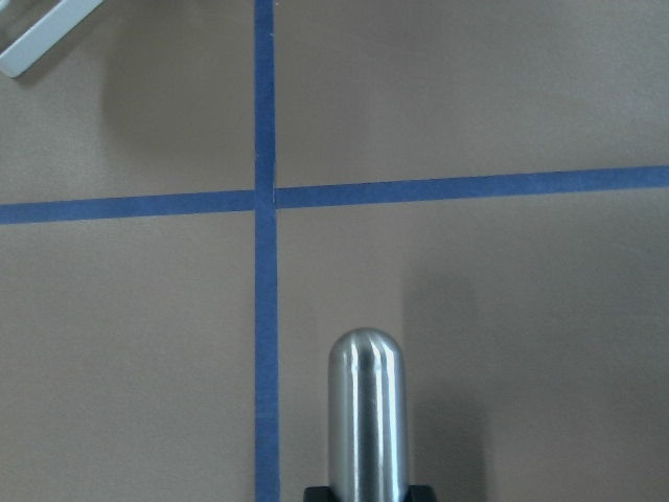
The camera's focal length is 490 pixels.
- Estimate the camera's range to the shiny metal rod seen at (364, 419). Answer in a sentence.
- Relative to the camera, the shiny metal rod seen at (364, 419) sits at a depth of 14.4 cm.
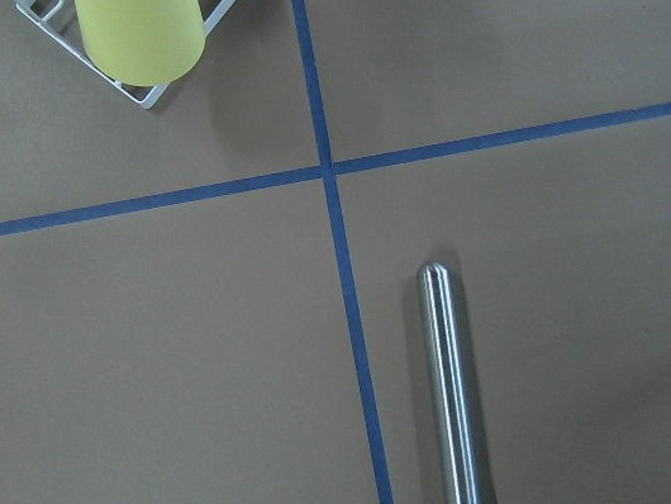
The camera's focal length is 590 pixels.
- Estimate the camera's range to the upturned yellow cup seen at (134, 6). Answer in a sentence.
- Relative to the camera, the upturned yellow cup seen at (134, 6) sits at a depth of 30.7 cm.
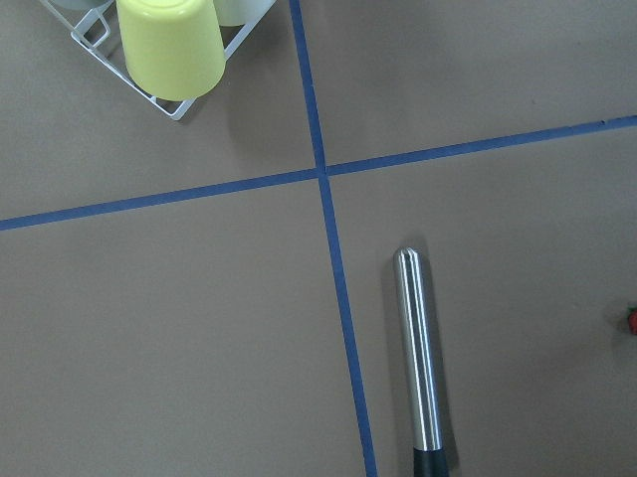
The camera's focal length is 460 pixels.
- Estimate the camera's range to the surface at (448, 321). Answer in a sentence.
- Relative to the camera, the surface at (448, 321) sits at a depth of 41.8 cm.
